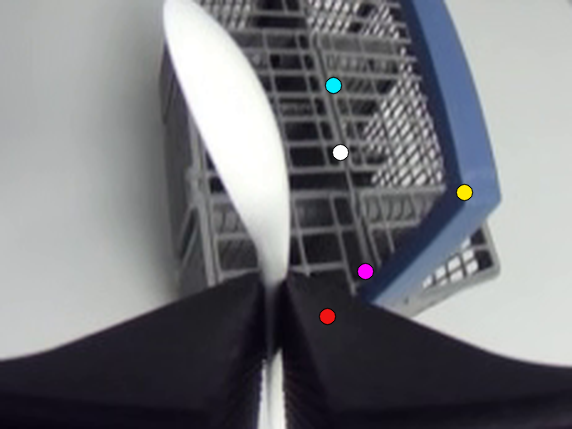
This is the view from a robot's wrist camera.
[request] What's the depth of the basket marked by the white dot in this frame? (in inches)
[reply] Close to 10.9 inches.
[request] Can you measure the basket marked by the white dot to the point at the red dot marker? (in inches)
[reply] roughly 8.1 inches
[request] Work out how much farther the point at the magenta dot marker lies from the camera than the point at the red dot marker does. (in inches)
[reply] by 6.8 inches
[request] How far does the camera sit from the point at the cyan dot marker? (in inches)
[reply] 11.7 inches.
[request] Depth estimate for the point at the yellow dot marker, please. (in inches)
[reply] 6.9 inches.
